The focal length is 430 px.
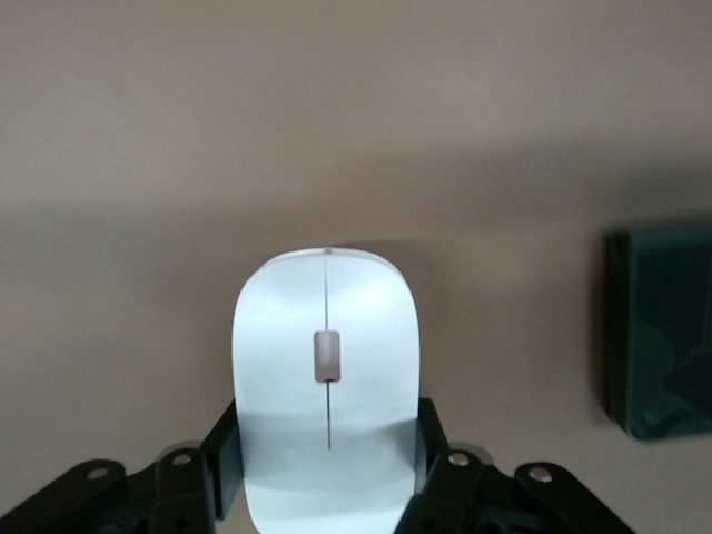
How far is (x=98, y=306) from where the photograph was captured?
0.158 m

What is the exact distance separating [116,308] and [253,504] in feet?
0.280

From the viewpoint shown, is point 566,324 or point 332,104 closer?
point 332,104

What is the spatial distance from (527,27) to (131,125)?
0.444 ft

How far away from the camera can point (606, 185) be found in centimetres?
15.3

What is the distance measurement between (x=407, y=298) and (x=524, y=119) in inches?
3.01

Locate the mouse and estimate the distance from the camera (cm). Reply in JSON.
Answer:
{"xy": [326, 389], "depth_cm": 12.6}

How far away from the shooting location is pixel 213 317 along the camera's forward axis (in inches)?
6.30

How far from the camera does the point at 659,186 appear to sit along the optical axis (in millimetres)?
154

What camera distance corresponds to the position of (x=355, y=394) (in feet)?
0.417

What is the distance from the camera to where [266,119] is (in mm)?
144

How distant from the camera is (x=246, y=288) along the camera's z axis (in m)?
0.121

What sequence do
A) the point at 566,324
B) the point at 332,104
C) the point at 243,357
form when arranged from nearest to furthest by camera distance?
1. the point at 243,357
2. the point at 332,104
3. the point at 566,324

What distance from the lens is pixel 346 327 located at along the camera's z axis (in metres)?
0.123

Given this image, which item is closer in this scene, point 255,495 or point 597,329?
point 255,495

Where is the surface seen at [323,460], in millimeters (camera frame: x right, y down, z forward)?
(-11, 57, 131)

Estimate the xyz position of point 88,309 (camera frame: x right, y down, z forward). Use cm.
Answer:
(-10.0, 1.4, 15.8)

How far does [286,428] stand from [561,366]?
0.358 feet
